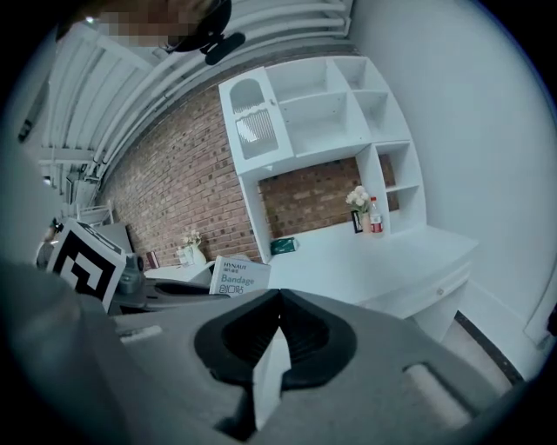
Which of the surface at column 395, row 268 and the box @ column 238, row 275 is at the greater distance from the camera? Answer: The surface at column 395, row 268
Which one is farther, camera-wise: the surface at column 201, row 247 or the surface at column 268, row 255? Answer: The surface at column 201, row 247
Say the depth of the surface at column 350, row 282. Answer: Around 396 mm
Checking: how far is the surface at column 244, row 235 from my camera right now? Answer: Around 1056 mm
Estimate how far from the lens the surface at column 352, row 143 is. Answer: Around 556 mm
